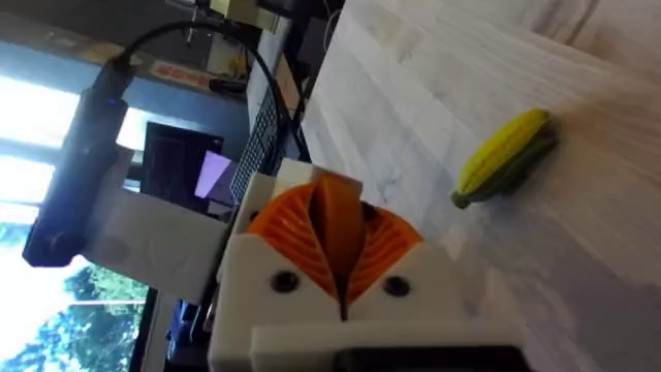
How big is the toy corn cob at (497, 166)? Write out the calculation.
Real span ≈ 9.4 cm
Endpoints: (457, 207), (549, 114)
Span in pixels = √((549 − 457)² + (207 − 114)²) = 131 px
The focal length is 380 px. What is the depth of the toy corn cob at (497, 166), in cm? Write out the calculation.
Depth = focal length × real span / span in pixels = 380 × 9.4 / 131 = 27.3 cm
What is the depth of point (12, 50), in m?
2.659
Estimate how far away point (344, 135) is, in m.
0.623
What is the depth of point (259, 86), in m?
2.427
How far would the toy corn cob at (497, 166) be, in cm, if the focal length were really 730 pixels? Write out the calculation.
Depth = focal length × real span / span in pixels = 730 × 9.4 / 131 = 52.4 cm
